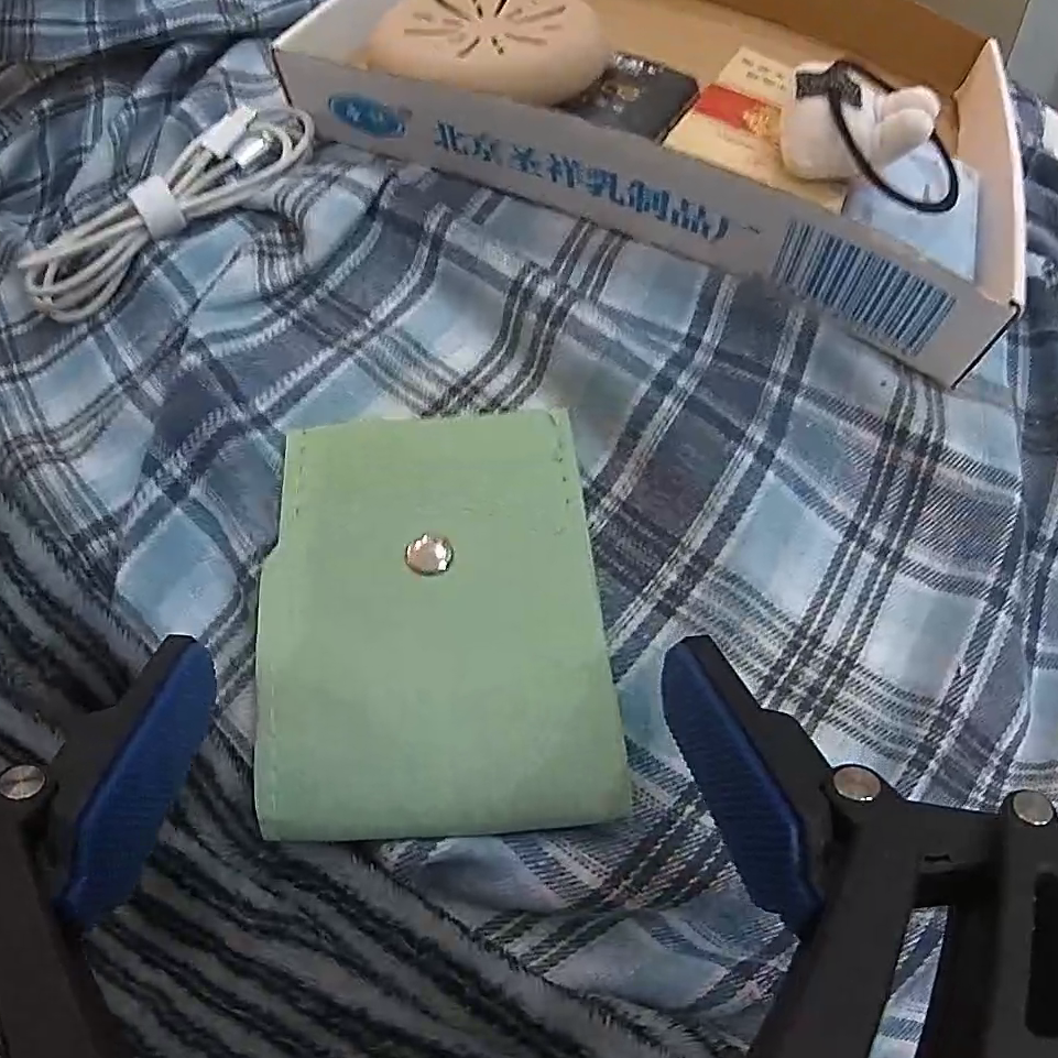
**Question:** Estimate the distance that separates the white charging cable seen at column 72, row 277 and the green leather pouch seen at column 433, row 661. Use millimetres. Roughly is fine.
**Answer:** 171 mm

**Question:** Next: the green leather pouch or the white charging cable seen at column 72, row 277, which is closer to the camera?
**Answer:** The green leather pouch

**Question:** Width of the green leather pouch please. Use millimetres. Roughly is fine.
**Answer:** 70 mm

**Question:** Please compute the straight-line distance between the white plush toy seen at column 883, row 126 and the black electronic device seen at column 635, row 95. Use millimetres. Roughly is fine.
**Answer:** 79 mm

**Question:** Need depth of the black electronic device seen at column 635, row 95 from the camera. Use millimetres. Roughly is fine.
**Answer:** 184 mm

